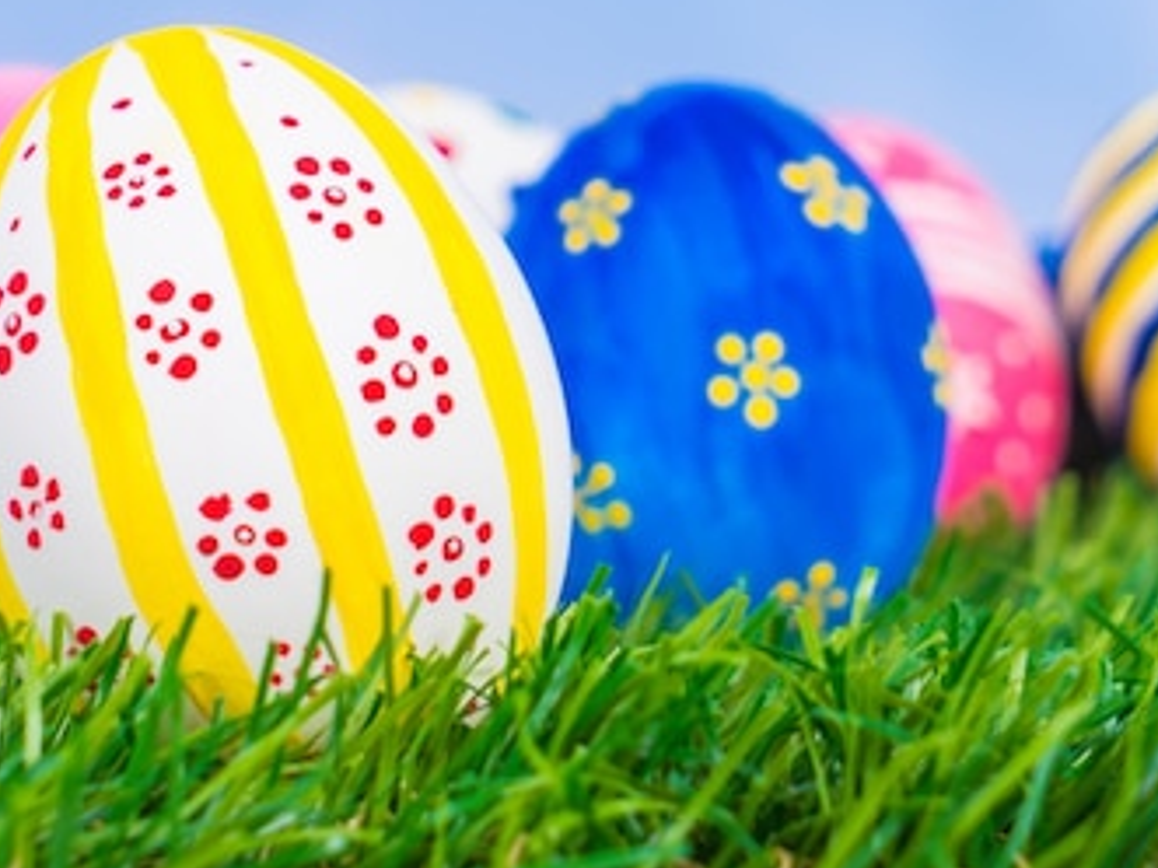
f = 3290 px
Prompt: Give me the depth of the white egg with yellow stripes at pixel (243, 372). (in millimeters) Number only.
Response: 228

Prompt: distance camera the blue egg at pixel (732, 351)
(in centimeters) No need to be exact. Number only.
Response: 27

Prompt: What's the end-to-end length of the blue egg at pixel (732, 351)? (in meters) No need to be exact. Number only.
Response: 0.05

